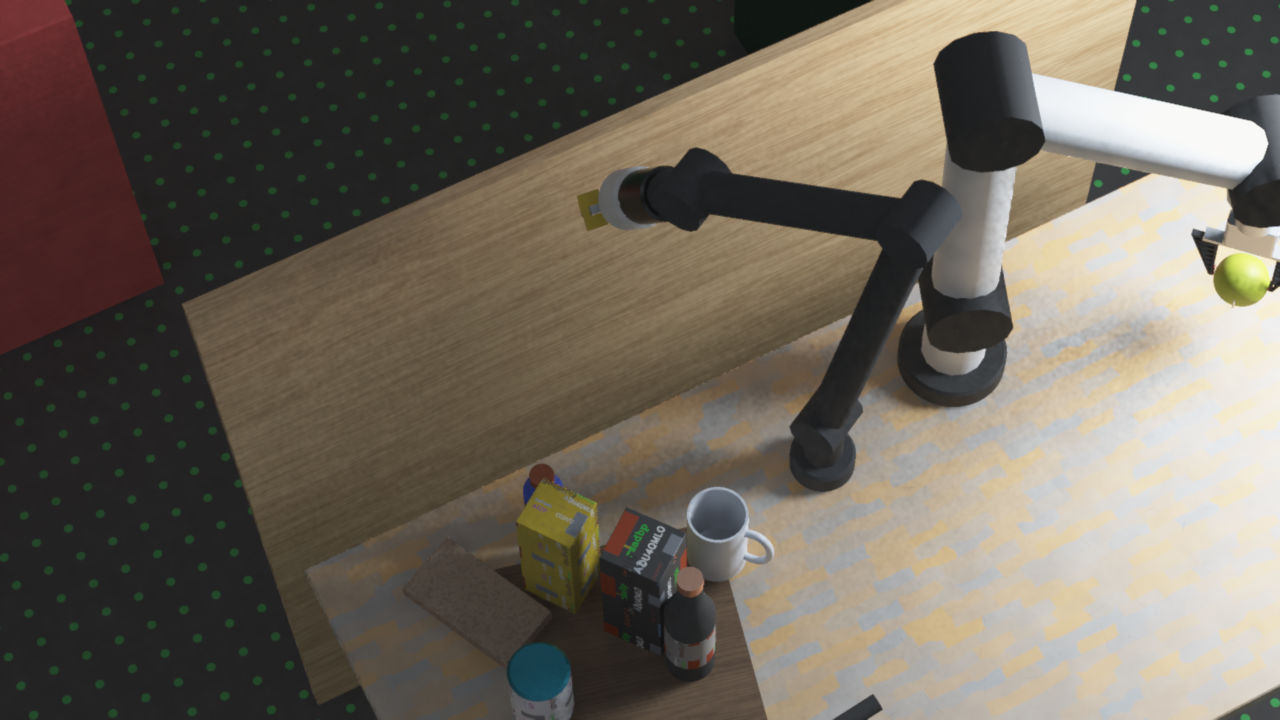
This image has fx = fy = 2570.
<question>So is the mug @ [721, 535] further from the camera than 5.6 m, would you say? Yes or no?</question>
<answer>No.</answer>
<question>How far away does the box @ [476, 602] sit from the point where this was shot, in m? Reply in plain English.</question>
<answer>Depth: 3.10 m.</answer>
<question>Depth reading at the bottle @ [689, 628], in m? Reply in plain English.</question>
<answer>Its depth is about 2.94 m.</answer>
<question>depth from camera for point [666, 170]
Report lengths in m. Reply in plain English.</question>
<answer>Approximately 2.86 m.</answer>
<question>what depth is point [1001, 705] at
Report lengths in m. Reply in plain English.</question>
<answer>3.05 m from the camera.</answer>
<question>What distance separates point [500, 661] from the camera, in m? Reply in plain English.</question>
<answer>That's 3.07 m.</answer>
